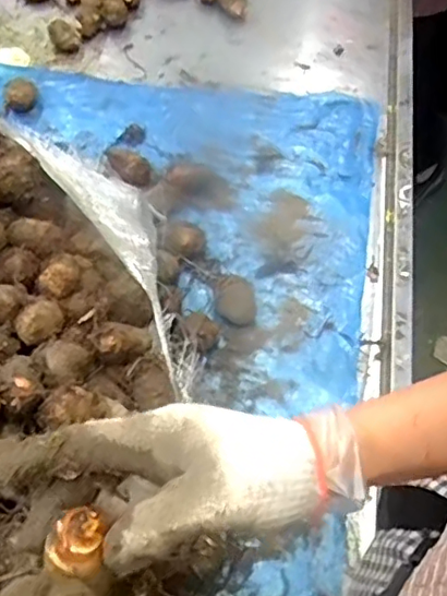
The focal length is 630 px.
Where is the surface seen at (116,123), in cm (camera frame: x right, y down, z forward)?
(-13.4, -21.7, 78.5)

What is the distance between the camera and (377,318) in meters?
0.63

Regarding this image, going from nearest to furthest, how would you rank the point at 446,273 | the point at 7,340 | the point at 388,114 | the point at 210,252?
the point at 7,340
the point at 210,252
the point at 388,114
the point at 446,273

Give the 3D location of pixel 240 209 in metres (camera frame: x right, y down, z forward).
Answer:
(0.019, -0.101, 0.712)

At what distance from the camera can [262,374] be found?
61.7 centimetres

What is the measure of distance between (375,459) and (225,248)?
38.0 centimetres

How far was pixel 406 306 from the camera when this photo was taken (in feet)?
2.03

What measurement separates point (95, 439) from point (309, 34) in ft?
2.32

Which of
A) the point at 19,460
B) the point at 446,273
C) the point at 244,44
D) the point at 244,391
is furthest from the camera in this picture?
the point at 446,273

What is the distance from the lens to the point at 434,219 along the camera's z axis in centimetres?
155.1

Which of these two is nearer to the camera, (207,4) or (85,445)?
(85,445)

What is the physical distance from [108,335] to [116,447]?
0.21 m

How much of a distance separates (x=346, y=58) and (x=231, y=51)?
0.506 ft

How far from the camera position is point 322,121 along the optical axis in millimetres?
768

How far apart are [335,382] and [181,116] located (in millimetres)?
390

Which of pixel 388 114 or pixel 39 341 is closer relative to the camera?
pixel 39 341

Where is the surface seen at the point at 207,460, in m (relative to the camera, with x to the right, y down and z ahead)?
(-0.008, 0.080, 0.309)

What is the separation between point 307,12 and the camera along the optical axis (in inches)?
34.18

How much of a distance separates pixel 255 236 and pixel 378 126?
0.719 ft

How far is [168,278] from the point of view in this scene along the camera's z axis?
25.87 inches

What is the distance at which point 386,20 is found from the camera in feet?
2.76

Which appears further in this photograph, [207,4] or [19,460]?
[207,4]

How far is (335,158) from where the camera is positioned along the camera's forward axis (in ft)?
2.42
